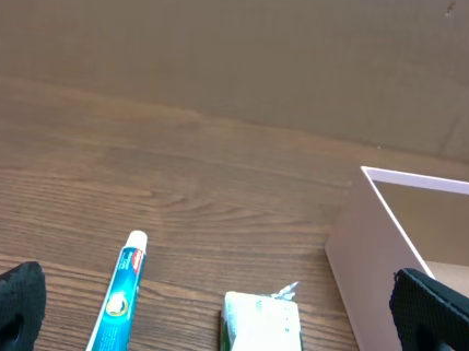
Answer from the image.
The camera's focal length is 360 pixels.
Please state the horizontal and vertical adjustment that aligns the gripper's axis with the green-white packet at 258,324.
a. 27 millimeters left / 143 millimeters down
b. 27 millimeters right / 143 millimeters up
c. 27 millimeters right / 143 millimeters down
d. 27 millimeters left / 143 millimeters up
c
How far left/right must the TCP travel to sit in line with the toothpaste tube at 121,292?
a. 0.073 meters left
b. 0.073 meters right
a
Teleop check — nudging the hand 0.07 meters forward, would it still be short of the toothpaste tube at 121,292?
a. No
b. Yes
b
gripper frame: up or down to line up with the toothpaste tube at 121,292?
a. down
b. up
a
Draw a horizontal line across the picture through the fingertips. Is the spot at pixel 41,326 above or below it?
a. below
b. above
a
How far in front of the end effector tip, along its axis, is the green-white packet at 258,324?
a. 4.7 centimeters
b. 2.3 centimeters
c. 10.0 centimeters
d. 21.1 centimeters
c
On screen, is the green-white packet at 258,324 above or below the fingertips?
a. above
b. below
b
